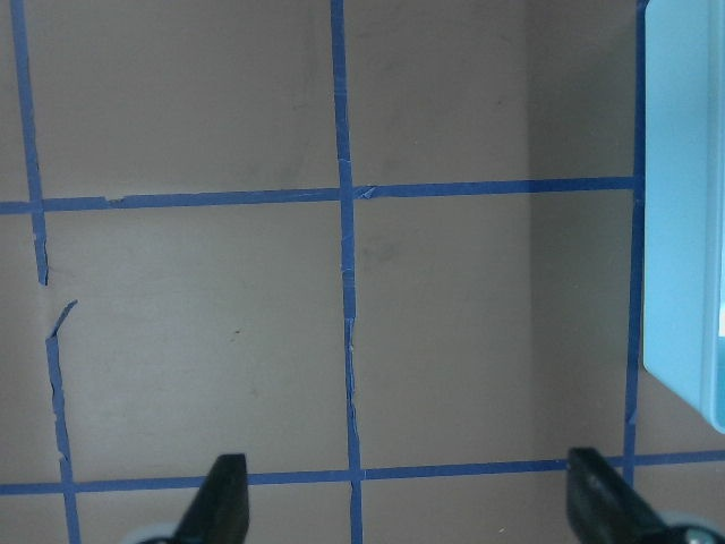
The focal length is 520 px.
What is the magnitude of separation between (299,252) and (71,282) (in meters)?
0.188

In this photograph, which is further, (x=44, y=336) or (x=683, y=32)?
(x=44, y=336)

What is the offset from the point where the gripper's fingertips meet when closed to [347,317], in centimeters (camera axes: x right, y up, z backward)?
(-2.9, 1.9, -27.8)

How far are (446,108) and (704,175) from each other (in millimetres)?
187

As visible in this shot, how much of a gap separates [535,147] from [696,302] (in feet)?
0.536

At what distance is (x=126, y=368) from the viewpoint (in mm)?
438

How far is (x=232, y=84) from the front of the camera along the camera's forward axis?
1.341 feet

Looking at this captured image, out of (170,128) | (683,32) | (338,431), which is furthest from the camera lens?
(338,431)

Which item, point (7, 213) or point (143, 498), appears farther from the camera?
point (143, 498)

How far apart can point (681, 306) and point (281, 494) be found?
0.357 m

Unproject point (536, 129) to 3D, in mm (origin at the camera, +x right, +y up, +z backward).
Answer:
(134, 111, -420)

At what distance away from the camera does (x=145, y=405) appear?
1.453 feet

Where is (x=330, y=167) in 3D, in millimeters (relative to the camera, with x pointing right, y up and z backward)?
(-31, 81, -420)

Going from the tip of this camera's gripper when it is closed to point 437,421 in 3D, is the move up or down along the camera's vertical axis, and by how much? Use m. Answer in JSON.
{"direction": "down", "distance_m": 0.072}

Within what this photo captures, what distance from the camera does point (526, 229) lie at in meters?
0.431

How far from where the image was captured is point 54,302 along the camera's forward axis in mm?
429

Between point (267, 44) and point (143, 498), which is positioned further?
point (143, 498)

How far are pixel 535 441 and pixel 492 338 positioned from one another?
0.333 ft

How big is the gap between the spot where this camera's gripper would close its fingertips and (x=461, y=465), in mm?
327

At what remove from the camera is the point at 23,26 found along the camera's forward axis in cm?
39.8

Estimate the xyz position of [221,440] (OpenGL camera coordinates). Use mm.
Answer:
(-127, -148, -449)

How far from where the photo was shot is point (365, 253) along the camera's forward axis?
1.411 ft

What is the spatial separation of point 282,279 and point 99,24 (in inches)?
9.48

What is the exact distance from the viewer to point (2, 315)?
42.9cm

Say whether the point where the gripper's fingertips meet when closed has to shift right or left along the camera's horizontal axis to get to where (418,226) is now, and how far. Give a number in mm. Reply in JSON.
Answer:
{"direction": "right", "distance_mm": 29}

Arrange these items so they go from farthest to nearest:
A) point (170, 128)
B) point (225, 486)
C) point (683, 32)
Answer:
point (170, 128) → point (683, 32) → point (225, 486)

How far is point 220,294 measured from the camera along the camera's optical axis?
1.416 ft
